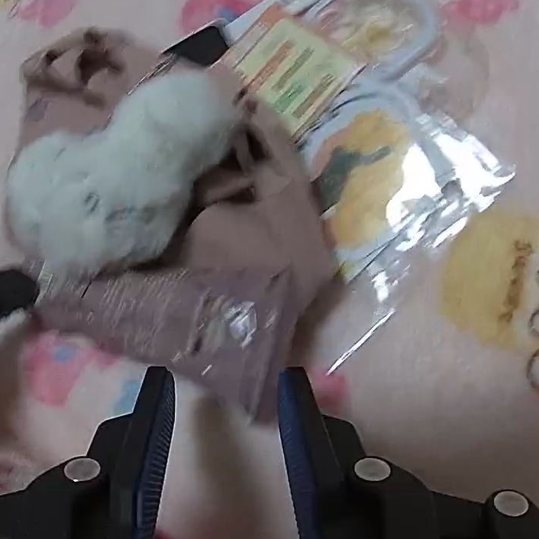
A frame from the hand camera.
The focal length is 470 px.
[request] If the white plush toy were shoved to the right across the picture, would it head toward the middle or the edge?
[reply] the middle
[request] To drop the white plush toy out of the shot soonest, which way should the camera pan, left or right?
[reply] right
